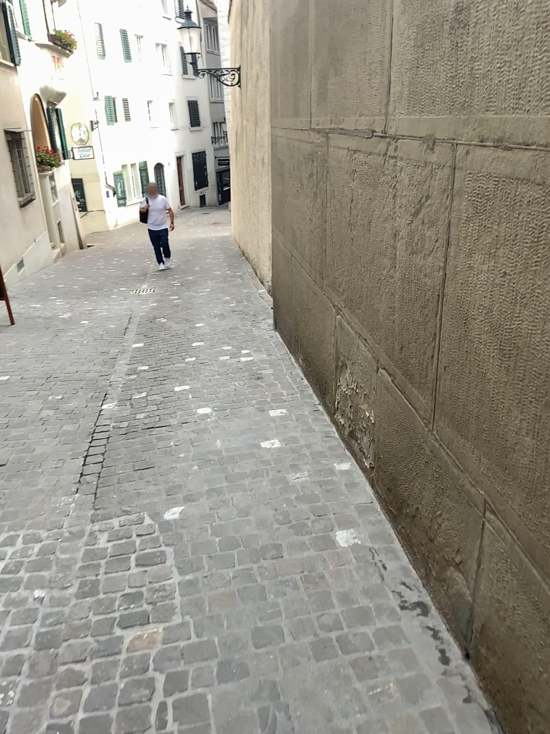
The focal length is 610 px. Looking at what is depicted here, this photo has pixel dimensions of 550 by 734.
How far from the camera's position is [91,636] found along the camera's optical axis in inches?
81.5

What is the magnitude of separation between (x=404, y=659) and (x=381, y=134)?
1.81 m

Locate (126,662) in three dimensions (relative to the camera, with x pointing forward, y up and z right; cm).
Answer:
(195, -97, -47)

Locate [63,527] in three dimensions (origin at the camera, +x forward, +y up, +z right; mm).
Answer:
(2744, -758, -948)

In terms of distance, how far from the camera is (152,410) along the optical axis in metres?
4.04

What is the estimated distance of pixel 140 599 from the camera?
87.8 inches

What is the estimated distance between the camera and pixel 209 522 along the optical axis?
2.69m

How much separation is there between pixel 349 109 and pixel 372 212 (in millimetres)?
540

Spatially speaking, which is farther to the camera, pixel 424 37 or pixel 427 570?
pixel 427 570

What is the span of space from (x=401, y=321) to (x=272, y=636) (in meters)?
1.18

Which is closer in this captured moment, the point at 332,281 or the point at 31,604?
the point at 31,604

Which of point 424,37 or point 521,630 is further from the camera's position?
point 424,37

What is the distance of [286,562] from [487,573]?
0.92 metres

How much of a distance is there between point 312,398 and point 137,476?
1.34 metres

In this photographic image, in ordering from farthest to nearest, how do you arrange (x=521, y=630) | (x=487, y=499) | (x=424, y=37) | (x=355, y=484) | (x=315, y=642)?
1. (x=355, y=484)
2. (x=315, y=642)
3. (x=424, y=37)
4. (x=487, y=499)
5. (x=521, y=630)

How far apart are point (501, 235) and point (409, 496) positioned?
1170 millimetres

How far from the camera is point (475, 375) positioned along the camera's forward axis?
164 centimetres

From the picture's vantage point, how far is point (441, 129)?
1743mm

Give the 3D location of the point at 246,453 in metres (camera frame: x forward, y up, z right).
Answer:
(3.31, -0.51, -0.15)

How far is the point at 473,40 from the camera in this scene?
152 centimetres

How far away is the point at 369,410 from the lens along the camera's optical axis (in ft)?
9.14

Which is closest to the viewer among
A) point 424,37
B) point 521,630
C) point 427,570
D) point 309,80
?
point 521,630

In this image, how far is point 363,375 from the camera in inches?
112
